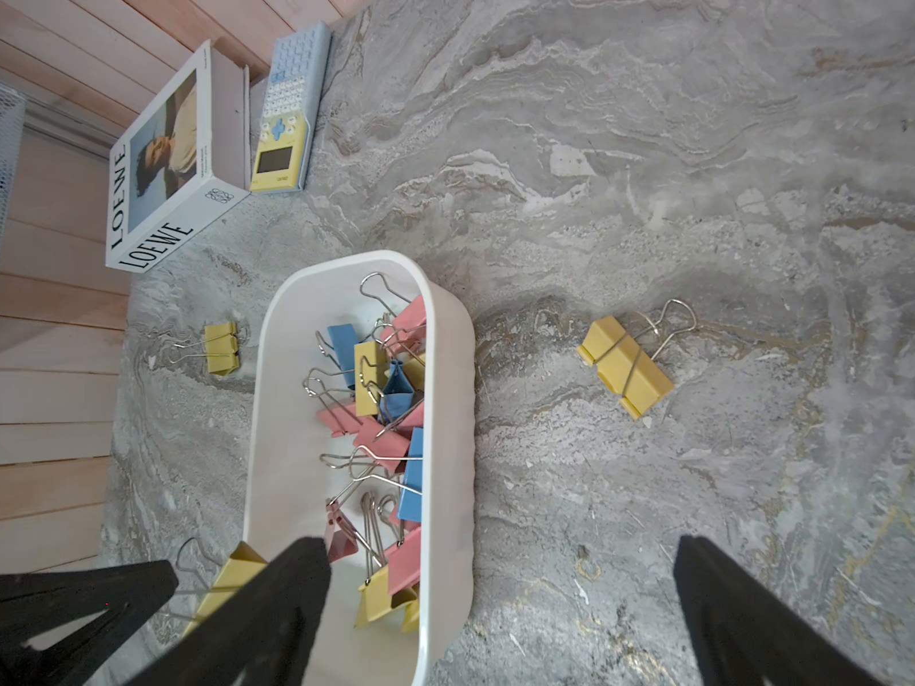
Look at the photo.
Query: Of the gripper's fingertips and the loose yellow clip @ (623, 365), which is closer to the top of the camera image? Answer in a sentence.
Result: The loose yellow clip @ (623, 365) is closer to the top edge than the gripper's fingertips.
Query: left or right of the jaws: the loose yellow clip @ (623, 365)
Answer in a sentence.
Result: Measured against the claw, the loose yellow clip @ (623, 365) lies right.
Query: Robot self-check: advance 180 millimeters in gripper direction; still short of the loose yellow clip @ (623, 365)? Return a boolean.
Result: False
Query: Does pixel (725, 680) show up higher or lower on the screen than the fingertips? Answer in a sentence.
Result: Pixel (725, 680) is lower in the camera image.
